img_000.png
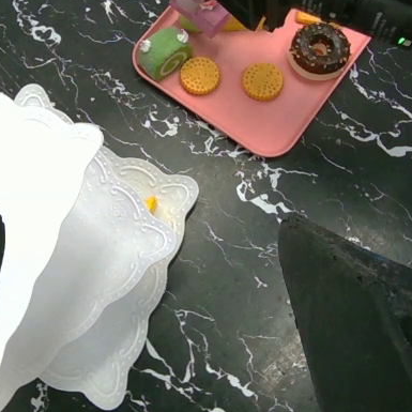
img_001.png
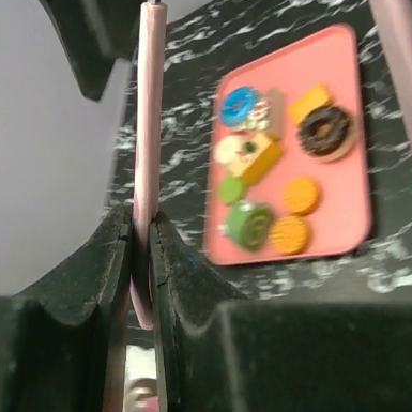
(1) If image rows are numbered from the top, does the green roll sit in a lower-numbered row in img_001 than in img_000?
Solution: No.
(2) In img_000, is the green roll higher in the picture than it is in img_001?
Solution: Yes.
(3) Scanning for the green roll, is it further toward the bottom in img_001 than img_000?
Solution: Yes.
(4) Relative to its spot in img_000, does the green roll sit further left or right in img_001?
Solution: Right.
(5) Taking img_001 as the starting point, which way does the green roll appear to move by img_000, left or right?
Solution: Left.
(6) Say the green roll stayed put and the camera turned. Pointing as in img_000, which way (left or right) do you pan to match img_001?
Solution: Left.
